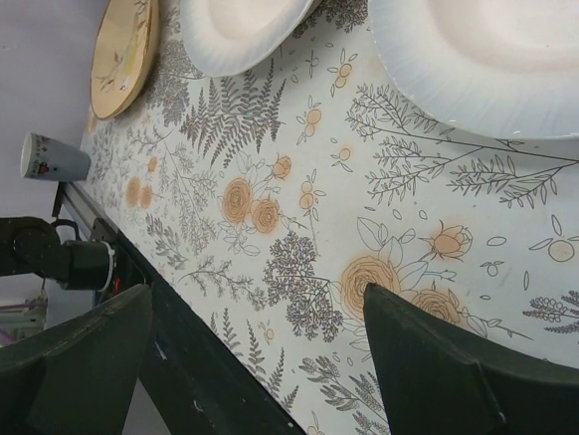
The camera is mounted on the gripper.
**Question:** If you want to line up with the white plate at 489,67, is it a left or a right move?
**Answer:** Right

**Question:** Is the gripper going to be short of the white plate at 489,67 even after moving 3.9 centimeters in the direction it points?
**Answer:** Yes

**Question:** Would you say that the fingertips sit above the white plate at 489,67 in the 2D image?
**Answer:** No

